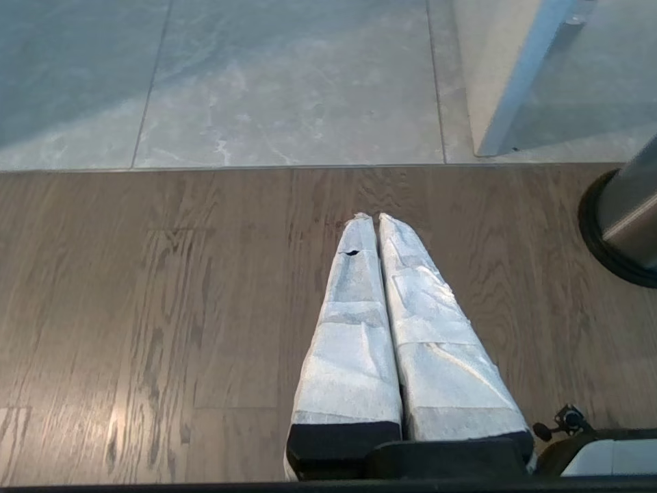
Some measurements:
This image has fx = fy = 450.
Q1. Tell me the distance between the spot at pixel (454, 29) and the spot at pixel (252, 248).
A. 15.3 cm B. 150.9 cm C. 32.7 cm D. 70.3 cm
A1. D

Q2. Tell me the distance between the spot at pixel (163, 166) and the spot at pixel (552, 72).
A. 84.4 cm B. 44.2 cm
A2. A

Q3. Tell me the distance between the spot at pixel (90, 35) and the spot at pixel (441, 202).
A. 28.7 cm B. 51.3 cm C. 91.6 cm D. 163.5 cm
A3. C

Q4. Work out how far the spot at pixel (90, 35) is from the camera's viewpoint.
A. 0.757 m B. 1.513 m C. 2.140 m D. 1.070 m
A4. D

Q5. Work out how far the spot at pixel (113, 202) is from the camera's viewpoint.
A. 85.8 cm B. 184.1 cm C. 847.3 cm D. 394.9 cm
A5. A

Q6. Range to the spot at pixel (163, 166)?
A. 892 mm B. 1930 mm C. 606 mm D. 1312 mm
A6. A

